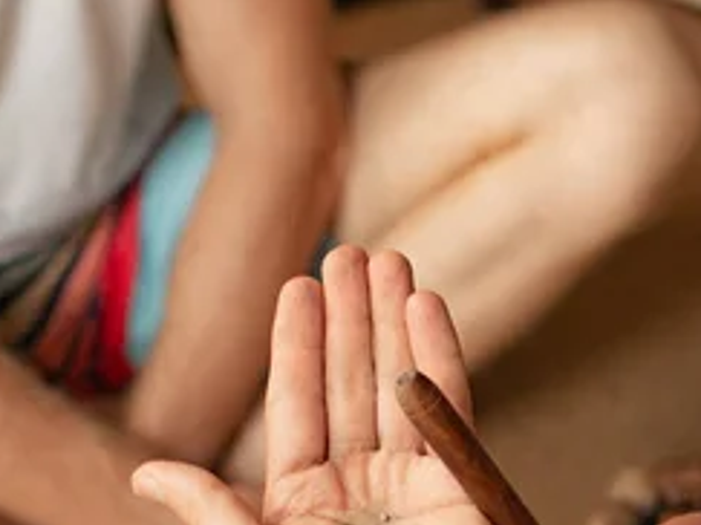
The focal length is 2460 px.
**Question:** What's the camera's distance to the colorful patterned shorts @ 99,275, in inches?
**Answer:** About 47.7 in.

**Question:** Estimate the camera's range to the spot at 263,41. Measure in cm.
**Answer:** About 120.9 cm.

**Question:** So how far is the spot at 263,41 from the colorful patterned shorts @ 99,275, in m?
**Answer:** About 0.141 m.

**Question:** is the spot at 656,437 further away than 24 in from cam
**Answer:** Yes.

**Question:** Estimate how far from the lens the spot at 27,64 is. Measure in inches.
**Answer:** About 44.9 in.

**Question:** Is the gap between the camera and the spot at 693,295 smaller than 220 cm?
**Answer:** Yes.

